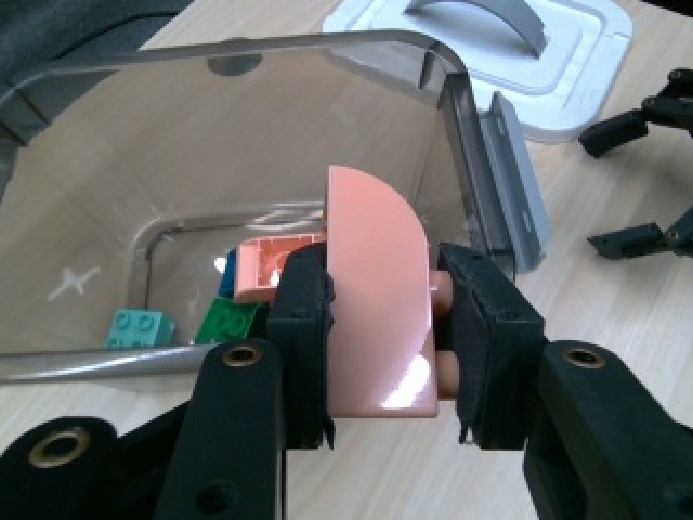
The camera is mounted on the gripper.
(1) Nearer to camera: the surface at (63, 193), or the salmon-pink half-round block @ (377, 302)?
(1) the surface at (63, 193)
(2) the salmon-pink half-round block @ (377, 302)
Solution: (2) the salmon-pink half-round block @ (377, 302)
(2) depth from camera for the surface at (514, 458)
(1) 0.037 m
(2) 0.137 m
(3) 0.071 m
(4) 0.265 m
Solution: (4) 0.265 m
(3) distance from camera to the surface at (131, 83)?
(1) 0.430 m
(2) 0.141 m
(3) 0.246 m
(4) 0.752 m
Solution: (3) 0.246 m
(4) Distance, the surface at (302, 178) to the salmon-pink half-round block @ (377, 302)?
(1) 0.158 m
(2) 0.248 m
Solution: (2) 0.248 m
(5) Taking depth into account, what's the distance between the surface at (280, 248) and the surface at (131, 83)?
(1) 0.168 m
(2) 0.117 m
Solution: (2) 0.117 m
